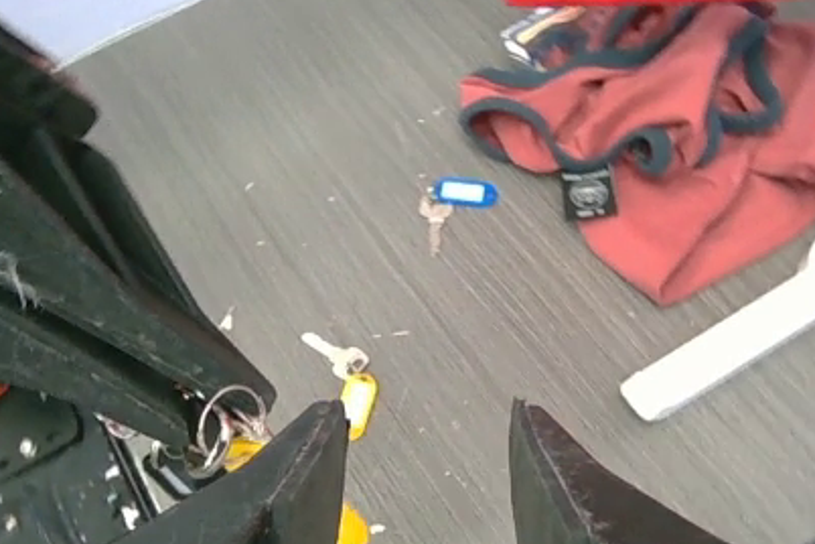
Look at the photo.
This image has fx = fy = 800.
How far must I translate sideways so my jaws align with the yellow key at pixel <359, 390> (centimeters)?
5.1 cm to the left
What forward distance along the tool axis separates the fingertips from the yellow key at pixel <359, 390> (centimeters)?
23.2 cm
